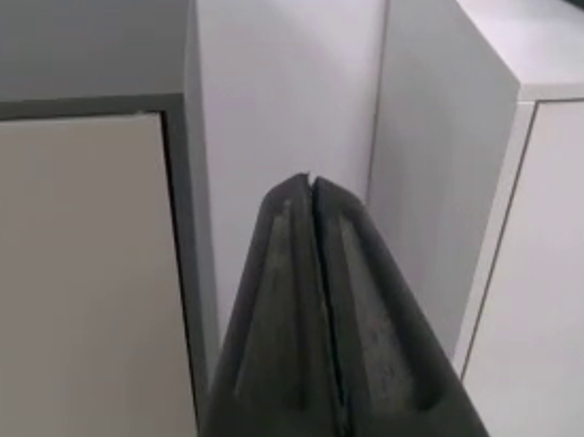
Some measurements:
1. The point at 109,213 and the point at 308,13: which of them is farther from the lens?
the point at 308,13
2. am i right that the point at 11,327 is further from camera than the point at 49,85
yep
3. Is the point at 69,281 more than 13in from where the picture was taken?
yep
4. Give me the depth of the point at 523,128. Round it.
approx. 16in
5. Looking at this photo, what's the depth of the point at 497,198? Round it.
approx. 17in
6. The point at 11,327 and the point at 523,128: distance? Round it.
approx. 13in
